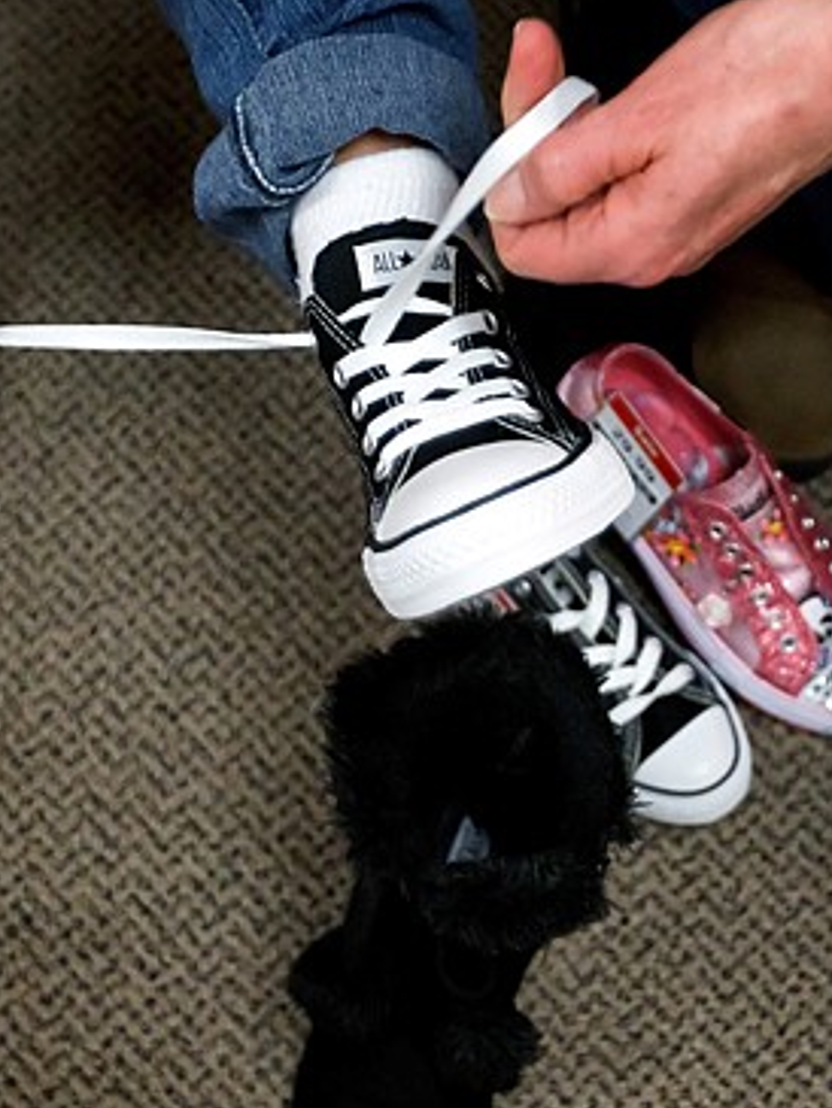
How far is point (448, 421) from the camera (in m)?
0.804
